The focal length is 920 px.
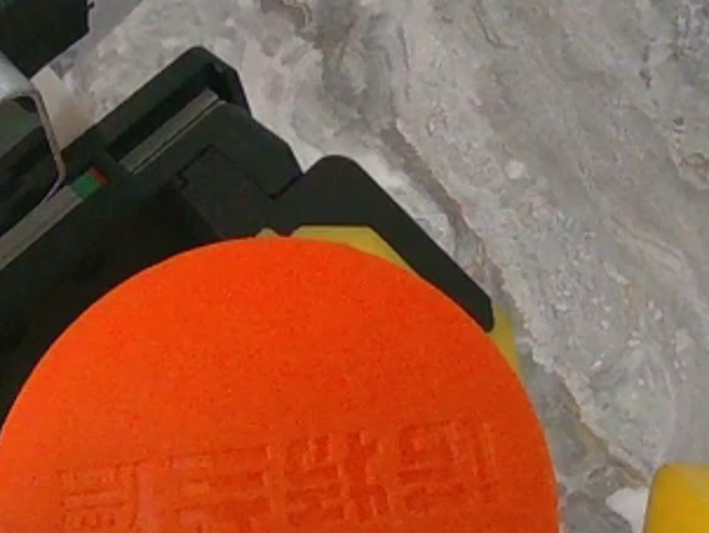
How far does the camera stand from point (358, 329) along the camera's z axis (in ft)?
0.274

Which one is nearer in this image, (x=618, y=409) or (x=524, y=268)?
(x=618, y=409)

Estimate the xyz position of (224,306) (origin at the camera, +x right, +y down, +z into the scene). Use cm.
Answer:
(-1.2, 0.3, 8.3)

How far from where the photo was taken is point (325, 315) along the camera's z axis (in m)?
0.084

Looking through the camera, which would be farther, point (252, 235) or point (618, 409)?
point (618, 409)

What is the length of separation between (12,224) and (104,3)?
0.682 metres

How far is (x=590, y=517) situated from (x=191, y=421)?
360 millimetres

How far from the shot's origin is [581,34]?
0.506 metres

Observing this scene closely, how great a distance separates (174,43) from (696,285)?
0.416 metres

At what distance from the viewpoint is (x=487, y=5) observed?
544 mm

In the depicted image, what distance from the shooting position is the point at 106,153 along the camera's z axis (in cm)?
15.6

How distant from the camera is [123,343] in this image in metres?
0.082

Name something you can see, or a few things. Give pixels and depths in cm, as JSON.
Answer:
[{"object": "cap", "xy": [268, 484], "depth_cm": 7.8}]

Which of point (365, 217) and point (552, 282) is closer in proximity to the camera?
point (365, 217)

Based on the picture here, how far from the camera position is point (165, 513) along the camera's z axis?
77mm

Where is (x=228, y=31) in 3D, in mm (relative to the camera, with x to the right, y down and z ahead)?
(-90, -169, 644)

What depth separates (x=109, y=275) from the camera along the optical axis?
0.154 meters
